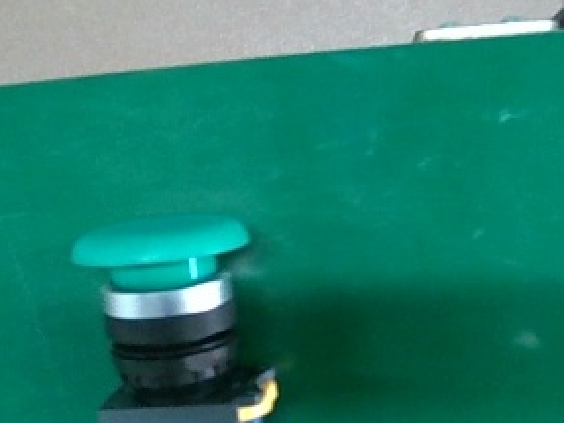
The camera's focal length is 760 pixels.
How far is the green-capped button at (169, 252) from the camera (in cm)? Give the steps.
Physical size ≈ 3.7 cm
Edges: (71, 257), (232, 250)
Apparent size = sqrt((232 - 71)^2 + (257 - 250)^2) = 161 px
Depth = focal length * physical size / apparent size = 760 * 3.7 / 161 = 17.5 cm
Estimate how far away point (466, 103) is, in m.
0.176
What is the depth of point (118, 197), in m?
0.185
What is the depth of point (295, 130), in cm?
17.9
